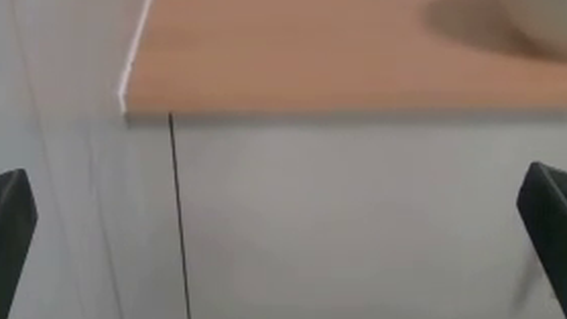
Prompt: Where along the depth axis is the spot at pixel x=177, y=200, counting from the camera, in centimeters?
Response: 55.3cm.

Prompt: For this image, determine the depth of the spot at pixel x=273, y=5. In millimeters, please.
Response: 652mm.

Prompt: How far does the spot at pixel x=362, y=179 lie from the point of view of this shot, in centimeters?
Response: 55.7cm.

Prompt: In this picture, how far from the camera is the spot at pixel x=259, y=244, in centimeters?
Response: 59.2cm.

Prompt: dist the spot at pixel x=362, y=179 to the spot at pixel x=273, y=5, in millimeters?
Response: 205mm.

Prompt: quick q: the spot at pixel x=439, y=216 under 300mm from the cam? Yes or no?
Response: No.

